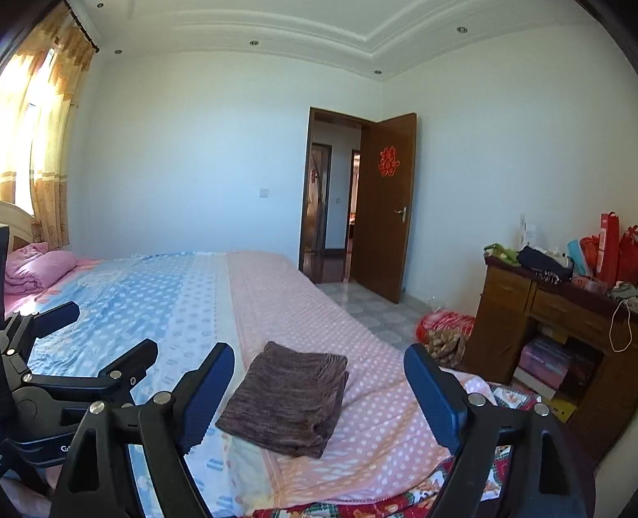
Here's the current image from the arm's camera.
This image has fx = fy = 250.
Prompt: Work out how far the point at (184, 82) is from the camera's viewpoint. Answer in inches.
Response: 75.4 in

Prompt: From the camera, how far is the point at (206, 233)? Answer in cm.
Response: 239.0 cm

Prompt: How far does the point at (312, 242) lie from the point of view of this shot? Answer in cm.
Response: 450.7 cm

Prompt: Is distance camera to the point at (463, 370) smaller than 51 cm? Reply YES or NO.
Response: NO

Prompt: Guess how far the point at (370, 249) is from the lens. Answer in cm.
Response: 293.0 cm

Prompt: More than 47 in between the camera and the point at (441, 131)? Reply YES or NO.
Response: YES

